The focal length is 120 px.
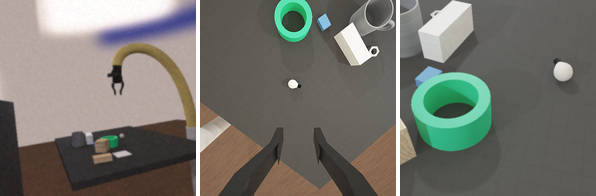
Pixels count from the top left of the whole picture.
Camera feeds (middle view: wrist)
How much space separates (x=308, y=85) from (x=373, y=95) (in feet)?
0.85

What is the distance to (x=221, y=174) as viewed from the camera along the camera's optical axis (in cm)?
141.3

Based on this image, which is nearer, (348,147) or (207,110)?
(348,147)

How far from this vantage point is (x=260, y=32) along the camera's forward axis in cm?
38.2

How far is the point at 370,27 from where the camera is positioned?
32.5 centimetres

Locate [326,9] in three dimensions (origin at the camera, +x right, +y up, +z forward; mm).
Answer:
(92, 285, 378)

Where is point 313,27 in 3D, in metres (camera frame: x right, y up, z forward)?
(0.053, 0.232, 0.388)

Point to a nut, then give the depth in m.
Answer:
(375, 50), 0.408 m

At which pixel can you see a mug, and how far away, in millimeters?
(374, 16), 375 millimeters

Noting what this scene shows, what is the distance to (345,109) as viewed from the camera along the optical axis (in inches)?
18.15

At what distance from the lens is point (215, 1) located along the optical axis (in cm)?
35.7

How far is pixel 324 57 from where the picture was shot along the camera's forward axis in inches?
16.22

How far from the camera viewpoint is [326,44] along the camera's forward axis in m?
0.40

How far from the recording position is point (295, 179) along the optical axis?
149.0 centimetres

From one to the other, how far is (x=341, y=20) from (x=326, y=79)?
0.20 metres

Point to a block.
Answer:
[352, 45]

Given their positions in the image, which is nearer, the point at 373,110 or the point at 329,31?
the point at 329,31

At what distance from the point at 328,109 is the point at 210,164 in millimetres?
1636

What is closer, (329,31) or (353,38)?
(353,38)

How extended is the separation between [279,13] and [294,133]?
409 mm

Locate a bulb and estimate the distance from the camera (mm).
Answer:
(293, 84), 398 mm
